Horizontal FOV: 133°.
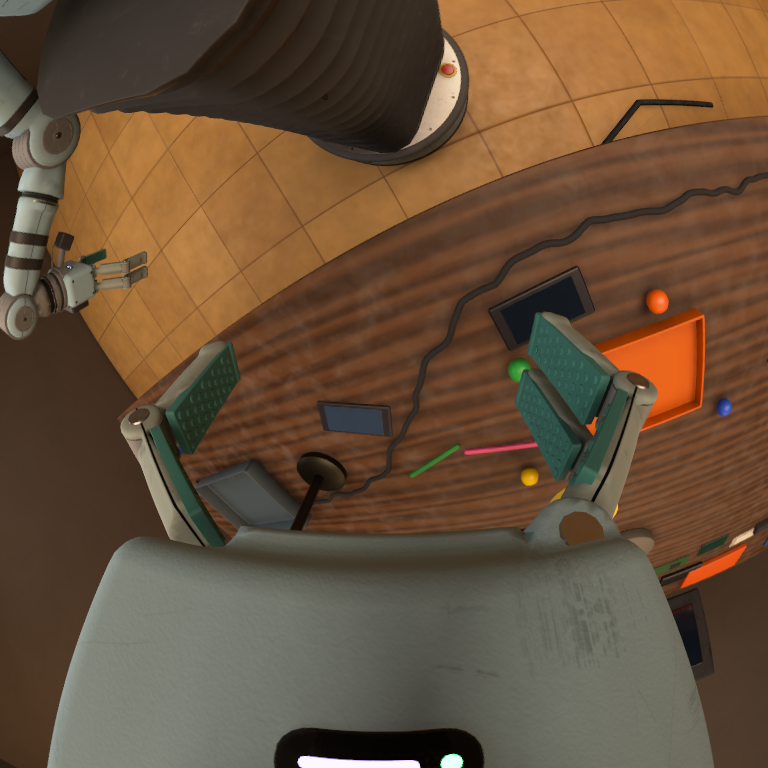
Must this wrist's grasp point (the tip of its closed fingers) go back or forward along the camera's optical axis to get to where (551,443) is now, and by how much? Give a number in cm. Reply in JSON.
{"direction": "back", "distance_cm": 2.3}

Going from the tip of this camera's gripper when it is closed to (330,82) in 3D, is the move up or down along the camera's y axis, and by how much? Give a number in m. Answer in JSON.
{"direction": "up", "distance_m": 0.305}

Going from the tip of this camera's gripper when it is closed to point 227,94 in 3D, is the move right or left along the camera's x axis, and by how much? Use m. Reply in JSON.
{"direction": "left", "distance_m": 0.137}

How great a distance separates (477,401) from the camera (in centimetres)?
51.0

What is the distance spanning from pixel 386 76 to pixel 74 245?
7.567 feet

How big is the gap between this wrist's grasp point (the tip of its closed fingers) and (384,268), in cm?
32.7

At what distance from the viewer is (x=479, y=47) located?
63.9 centimetres

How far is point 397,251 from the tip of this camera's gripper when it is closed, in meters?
0.322

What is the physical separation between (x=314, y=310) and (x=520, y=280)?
0.296 meters

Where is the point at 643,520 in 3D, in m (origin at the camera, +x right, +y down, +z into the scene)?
(0.646, 0.340, 0.597)

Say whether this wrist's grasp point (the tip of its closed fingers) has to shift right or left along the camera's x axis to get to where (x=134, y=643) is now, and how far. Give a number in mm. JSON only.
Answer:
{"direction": "left", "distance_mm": 27}

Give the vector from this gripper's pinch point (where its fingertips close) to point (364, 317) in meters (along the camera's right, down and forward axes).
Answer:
(-0.027, -0.086, 0.341)

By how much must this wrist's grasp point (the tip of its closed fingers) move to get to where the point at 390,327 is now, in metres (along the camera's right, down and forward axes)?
(0.011, -0.071, 0.341)

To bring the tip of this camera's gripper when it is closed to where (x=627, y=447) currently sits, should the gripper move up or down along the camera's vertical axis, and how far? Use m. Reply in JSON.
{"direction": "down", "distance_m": 0.024}

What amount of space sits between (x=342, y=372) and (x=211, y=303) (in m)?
1.206

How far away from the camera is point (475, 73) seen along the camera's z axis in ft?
2.305

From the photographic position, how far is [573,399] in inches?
3.65

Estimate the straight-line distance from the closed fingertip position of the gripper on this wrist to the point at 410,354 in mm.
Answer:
363

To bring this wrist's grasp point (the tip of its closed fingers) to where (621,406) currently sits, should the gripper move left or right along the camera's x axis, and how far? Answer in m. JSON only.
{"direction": "right", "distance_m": 0.060}

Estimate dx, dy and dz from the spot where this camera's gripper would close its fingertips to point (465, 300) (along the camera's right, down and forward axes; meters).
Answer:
(0.108, -0.099, 0.285)
